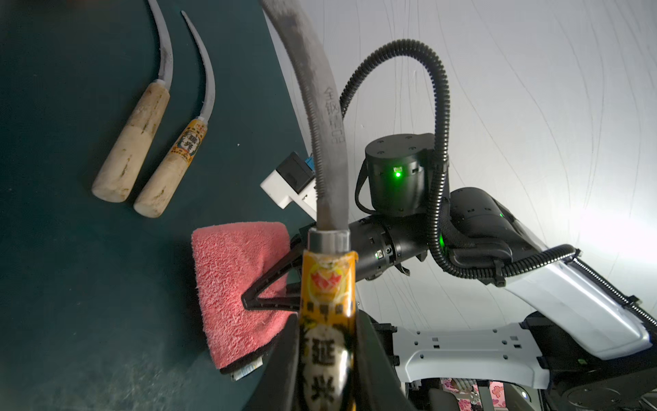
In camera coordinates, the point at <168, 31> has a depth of 27.9 cm.
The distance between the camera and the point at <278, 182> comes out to 21.8 cm.
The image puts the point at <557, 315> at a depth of 23.8 cm.
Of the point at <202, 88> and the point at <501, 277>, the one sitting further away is the point at <202, 88>.
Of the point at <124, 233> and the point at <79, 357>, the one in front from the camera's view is the point at <79, 357>.
